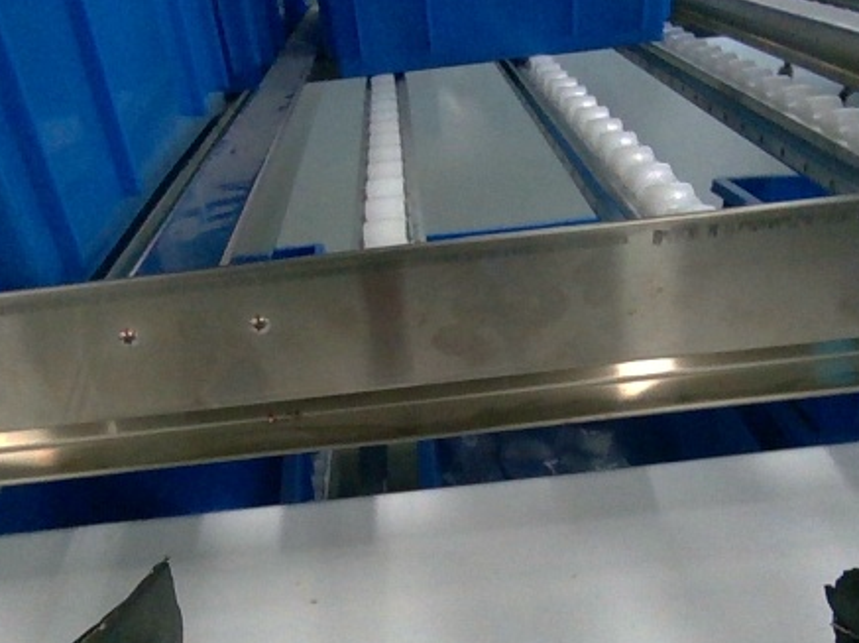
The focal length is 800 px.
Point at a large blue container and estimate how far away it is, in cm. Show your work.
Position in the image: (403, 10)
Edges: (323, 12), (669, 12)
Size in the image = 669 - 323 = 346 px
Actual size ≈ 32.3 cm
Distance = focal length · actual size / size in the image = 800 · 32.3 / 346 = 74.7 cm
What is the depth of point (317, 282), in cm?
32.0
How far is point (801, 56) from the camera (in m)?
0.716
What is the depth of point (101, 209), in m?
0.389
